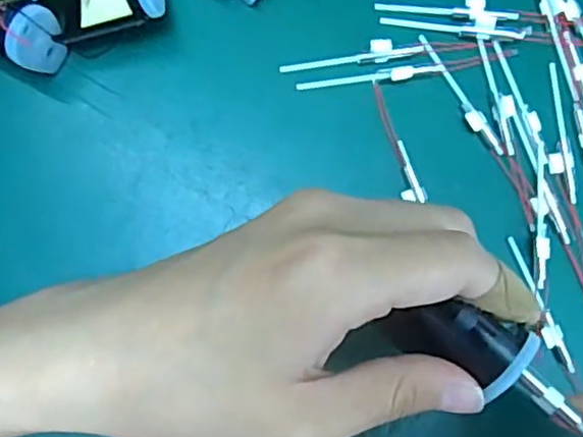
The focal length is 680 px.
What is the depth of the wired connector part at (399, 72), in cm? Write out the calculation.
Opposite edges: (295, 84), (473, 66)
Real size ~ 7.4 cm
Apparent size = sqrt((473 - 295)**2 + (84 - 66)**2) = 179 px
Depth = focal length * real size / apparent size = 680 * 7.4 / 179 = 28.1 cm
